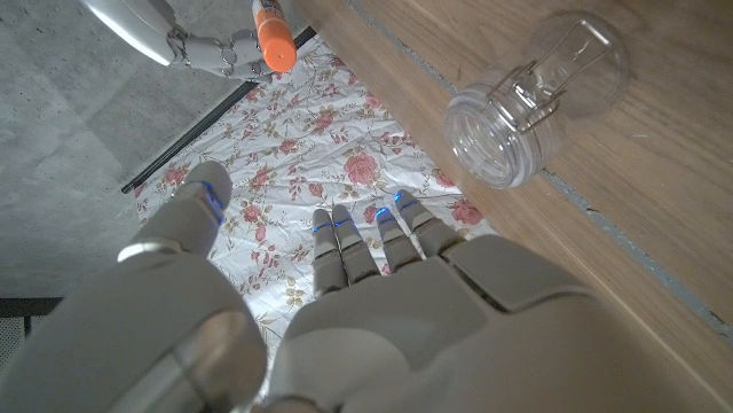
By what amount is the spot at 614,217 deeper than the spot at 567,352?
Roughly 19.1cm

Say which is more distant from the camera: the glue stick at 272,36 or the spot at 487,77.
The glue stick at 272,36

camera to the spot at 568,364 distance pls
Roughly 4.5cm

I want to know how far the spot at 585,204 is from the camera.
Roughly 25.8cm

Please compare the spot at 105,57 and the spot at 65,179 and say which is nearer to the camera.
The spot at 105,57

